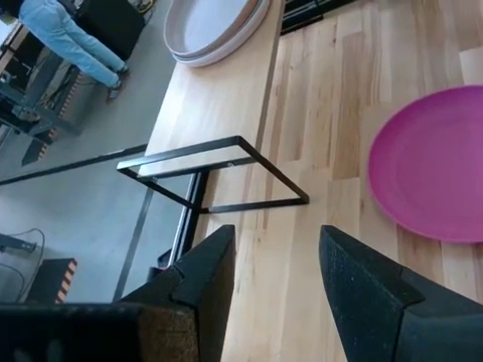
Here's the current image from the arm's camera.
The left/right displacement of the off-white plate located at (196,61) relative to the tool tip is 9.3 centimetres to the left.
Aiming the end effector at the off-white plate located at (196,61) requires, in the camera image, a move up.
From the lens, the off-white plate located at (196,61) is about 48.4 centimetres away.
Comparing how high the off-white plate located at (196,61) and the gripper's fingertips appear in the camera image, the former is higher.
